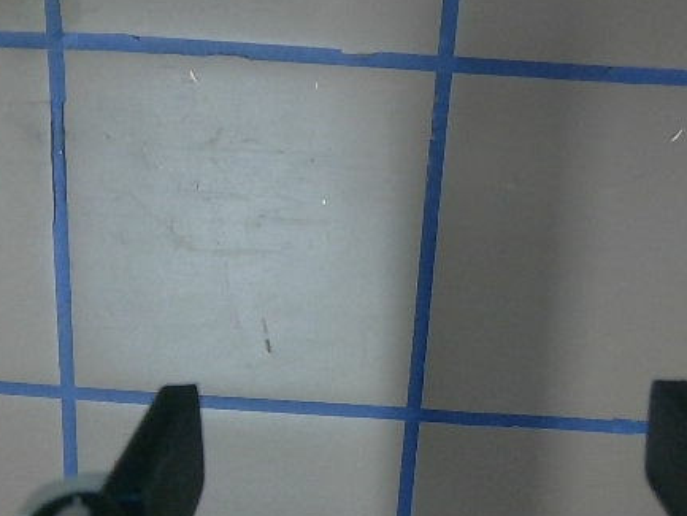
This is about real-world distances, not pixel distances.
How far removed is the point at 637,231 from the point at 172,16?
1.045ft

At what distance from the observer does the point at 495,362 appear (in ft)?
1.64

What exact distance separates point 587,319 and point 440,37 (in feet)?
0.68

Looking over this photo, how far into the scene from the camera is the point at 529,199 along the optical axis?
466mm

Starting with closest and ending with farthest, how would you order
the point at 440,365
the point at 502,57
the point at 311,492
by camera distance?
the point at 502,57, the point at 440,365, the point at 311,492

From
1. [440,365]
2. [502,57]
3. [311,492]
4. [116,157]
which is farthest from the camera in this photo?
[311,492]

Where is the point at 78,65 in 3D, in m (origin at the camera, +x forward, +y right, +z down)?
(0.453, -0.162, -0.117)

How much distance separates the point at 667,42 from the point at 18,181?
412 millimetres

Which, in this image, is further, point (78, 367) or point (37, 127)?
point (78, 367)

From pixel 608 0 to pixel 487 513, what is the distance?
356mm

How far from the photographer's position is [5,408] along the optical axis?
52.7 cm

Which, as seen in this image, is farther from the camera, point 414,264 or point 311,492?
point 311,492

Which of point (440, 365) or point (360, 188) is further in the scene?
point (440, 365)

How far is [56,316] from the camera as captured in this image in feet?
1.66

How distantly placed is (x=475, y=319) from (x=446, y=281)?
3.3 centimetres

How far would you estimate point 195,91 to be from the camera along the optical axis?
0.46m

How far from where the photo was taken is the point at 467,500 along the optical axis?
0.53 meters

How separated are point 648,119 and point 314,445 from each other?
1.013ft

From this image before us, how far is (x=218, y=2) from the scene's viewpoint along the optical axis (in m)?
0.44

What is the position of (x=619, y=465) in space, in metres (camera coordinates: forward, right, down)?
(0.520, 0.193, 0.145)

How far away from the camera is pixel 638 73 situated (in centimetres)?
43.9

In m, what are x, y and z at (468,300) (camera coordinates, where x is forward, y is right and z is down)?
(0.488, 0.083, 0.028)

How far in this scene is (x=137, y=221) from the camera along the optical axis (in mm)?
482
